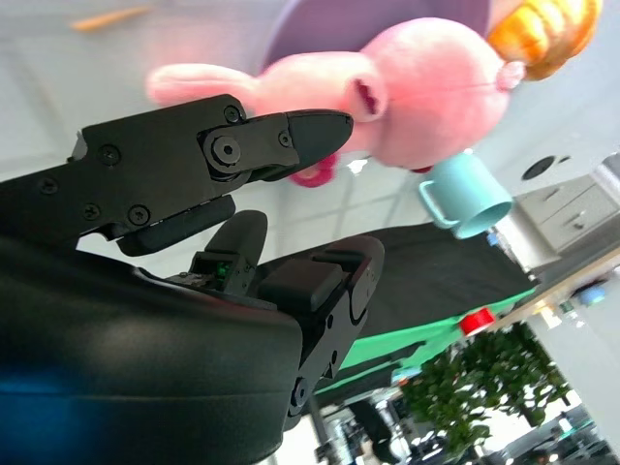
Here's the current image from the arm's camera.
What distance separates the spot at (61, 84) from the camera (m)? 0.243
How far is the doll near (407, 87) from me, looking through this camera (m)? 0.237
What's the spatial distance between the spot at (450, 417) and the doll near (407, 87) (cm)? 548.4
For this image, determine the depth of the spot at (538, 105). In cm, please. 50.4
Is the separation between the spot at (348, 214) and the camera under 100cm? Yes
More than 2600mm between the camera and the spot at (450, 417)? Yes
